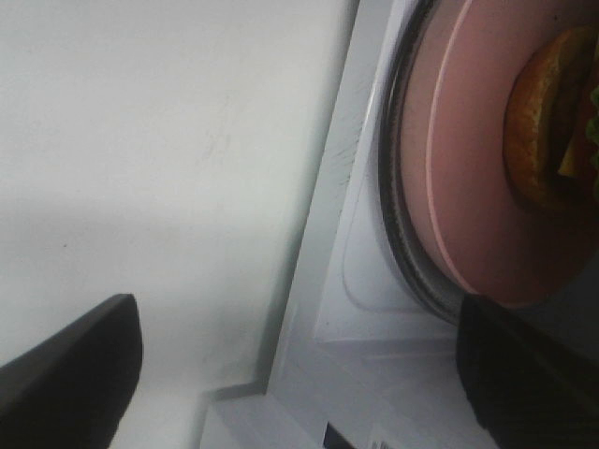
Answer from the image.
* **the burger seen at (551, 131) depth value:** 27 cm.
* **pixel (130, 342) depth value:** 11 cm.
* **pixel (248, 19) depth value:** 24 cm.
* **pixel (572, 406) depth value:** 8 cm.
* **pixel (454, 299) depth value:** 27 cm.
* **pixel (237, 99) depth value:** 24 cm.
